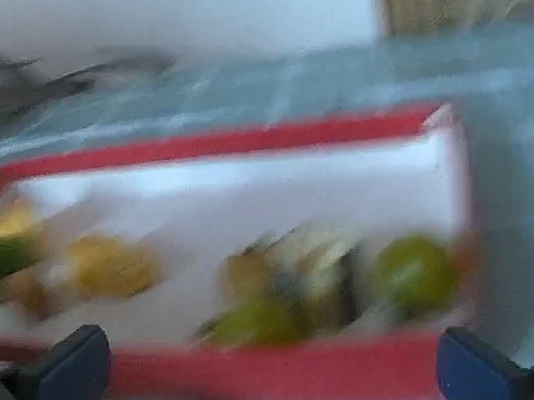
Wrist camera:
**As a diptych made by cutting this image in two, which panel omits the green fruit at <415, 274>, right or left?**
left

**Is the green fruit at <415, 274> more or less of a hazard to an arm working on the right side of the view than to one on the left?**
more

